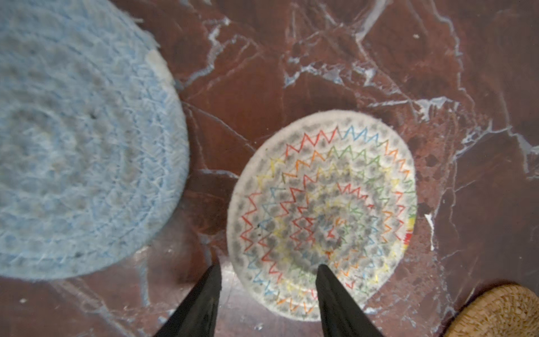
Query: Is the grey-blue coaster at (81,139) higher or lower than the gripper's aim point in the wrist camera, and by what distance (cm)?
Result: In the tool frame, the up-or-down offset from the tool line to the grey-blue coaster at (81,139) is 6.5 centimeters up.
Query: Find the left/right offset of the grey-blue coaster at (81,139) relative to the tips of the gripper. Use cm.
Result: The side offset from the fingertips to the grey-blue coaster at (81,139) works out to 6.7 centimeters to the left.
Query: How far should I advance the hand so its fingertips are level with the grey-blue coaster at (81,139) (cm)?
Result: Along where the gripper points, the separation between its tips and the grey-blue coaster at (81,139) is 0.6 centimeters.
